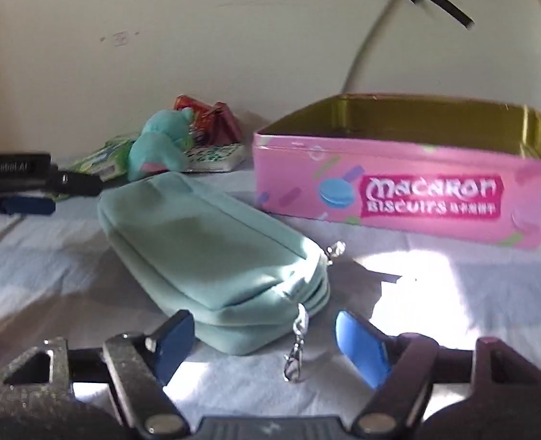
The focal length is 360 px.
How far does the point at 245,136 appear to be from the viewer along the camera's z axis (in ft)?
1.97

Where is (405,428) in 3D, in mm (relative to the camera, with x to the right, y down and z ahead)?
(25, 37, 54)

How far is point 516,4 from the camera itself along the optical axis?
404mm

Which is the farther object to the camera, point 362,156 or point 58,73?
point 58,73

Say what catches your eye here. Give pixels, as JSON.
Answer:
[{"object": "mint-green zip pouch", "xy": [223, 259]}]

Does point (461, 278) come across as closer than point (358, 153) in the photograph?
Yes

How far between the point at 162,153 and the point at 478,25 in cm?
51.7

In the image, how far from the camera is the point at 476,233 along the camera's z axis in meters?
0.24

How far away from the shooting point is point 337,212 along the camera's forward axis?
11.42 inches

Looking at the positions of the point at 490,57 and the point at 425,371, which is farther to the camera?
the point at 490,57

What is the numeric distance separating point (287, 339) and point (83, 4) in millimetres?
674

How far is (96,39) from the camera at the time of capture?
548mm

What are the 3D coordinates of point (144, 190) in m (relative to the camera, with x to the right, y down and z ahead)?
(-0.111, -0.026, 0.301)

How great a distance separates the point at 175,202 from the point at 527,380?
0.27 m

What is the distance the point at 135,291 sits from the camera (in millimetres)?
239

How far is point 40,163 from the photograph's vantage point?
0.19m

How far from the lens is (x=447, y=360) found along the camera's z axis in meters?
0.08

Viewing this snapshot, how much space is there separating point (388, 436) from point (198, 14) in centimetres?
60.8
